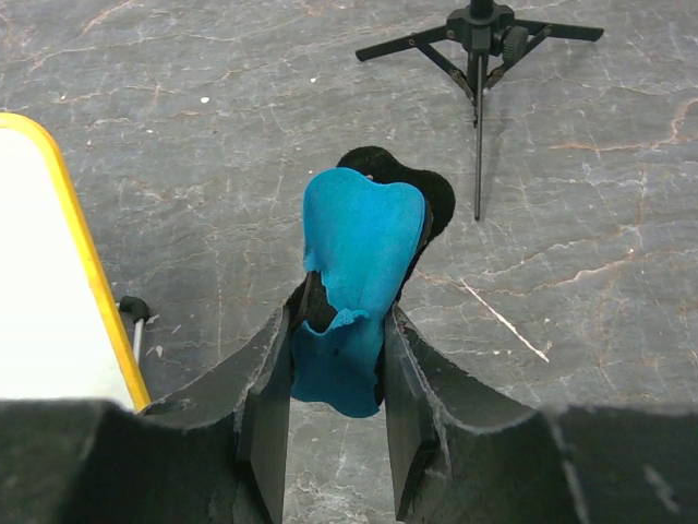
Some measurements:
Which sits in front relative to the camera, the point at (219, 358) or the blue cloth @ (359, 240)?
Pretty sure it's the blue cloth @ (359, 240).
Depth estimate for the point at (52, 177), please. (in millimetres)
I'd estimate 191 millimetres.
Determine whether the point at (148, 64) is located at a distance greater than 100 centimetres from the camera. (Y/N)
N
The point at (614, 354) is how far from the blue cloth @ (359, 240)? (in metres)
About 0.201 metres, straight-line.
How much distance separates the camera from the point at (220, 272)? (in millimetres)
Around 328 millimetres.
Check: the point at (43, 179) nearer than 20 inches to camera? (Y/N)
Y
